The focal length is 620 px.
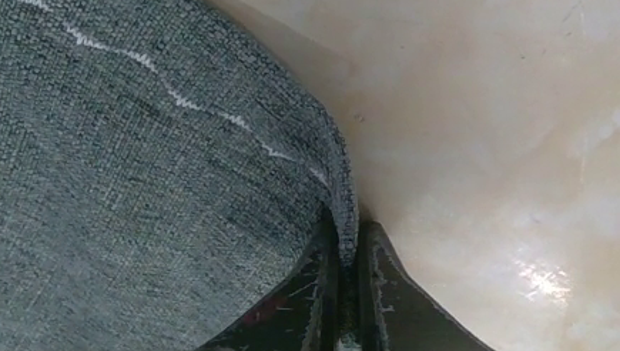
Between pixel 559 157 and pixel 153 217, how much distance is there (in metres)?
0.10

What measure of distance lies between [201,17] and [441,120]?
2.06 inches

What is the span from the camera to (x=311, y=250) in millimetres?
121

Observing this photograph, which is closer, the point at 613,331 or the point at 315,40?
the point at 315,40

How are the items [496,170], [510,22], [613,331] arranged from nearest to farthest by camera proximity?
1. [510,22]
2. [496,170]
3. [613,331]

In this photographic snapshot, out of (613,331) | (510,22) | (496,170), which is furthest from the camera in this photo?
(613,331)

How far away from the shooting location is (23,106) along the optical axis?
5.43 inches

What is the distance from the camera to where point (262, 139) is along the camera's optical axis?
5.32 inches

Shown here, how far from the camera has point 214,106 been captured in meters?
0.13

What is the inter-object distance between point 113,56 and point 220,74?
2.2 cm

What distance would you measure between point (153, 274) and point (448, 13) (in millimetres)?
103

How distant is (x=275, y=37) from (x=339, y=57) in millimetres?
13

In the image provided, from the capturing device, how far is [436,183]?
5.41 inches

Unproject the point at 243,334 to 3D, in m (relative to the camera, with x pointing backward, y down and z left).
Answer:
(-0.083, 0.021, 0.009)

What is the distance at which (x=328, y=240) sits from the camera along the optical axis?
0.13 meters

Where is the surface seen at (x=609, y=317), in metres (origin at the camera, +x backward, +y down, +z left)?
(-0.157, 0.037, -0.079)

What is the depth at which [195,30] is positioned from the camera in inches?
4.75

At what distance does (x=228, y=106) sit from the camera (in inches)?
5.15

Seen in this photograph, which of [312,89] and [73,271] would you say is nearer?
[312,89]

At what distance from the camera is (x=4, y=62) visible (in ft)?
0.43

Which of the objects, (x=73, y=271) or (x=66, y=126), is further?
(x=73, y=271)

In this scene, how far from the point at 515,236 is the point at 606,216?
0.070 feet

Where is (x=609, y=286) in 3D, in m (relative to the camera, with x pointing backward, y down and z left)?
(-0.150, 0.028, -0.076)
